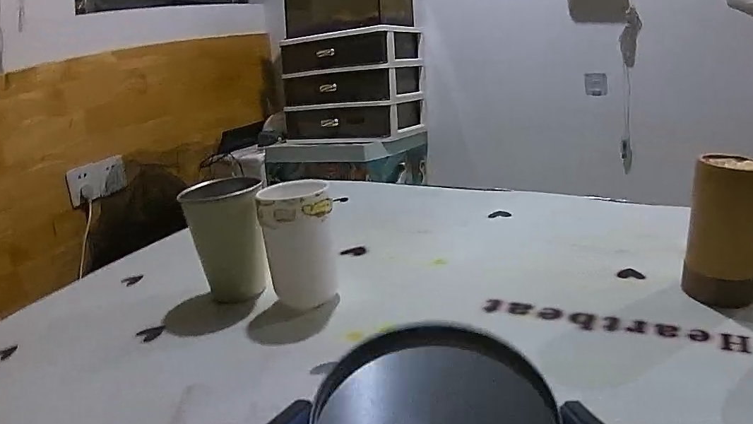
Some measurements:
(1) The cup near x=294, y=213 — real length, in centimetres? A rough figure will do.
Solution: 11
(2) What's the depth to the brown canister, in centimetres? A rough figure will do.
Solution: 37
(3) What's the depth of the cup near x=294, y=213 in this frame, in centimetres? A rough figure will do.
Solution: 40
